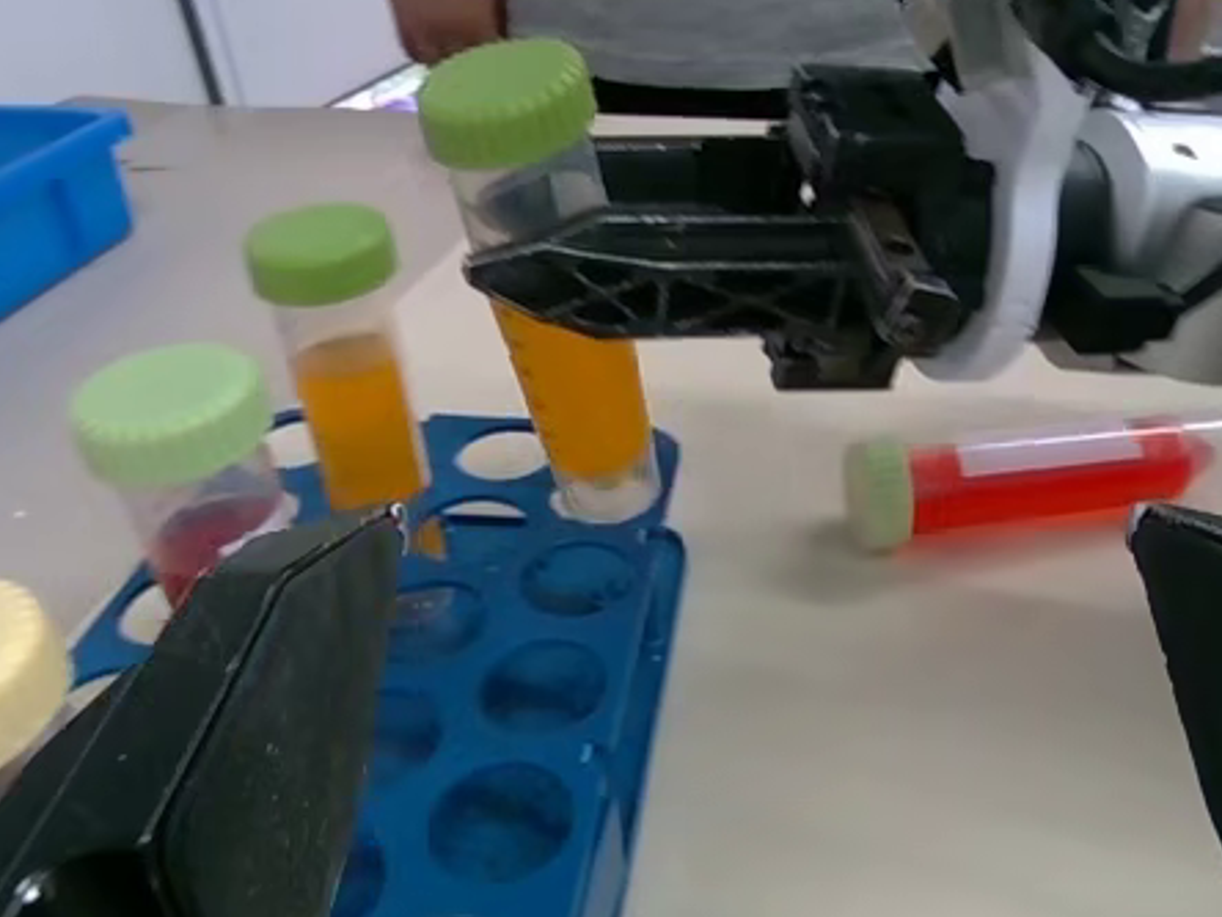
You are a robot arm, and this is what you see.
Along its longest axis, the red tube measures 11 cm.
